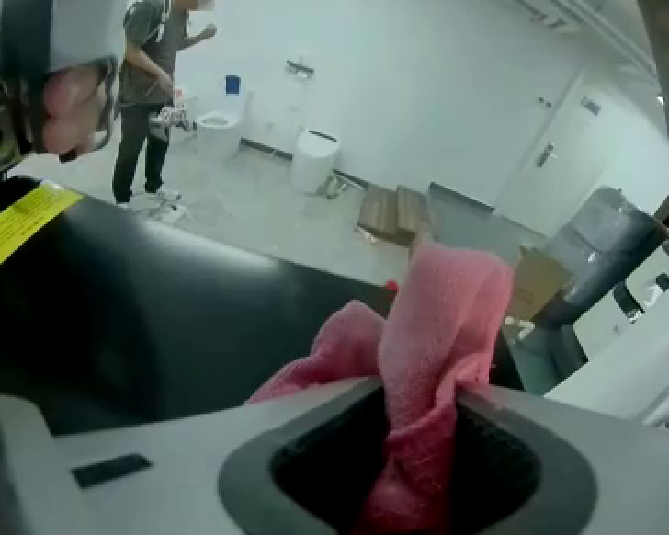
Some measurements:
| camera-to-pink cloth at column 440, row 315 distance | 0.10 metres |
